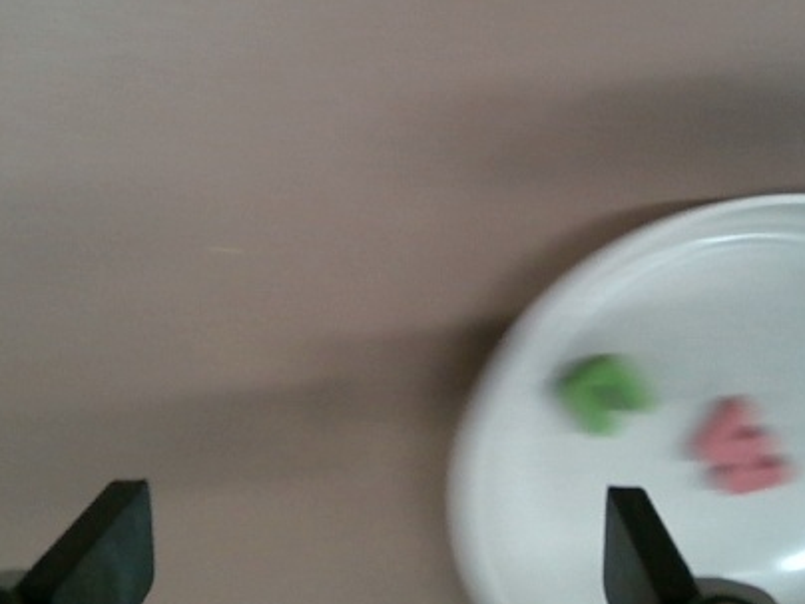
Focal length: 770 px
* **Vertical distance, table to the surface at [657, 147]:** 0.0cm
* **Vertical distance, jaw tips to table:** 10.0cm
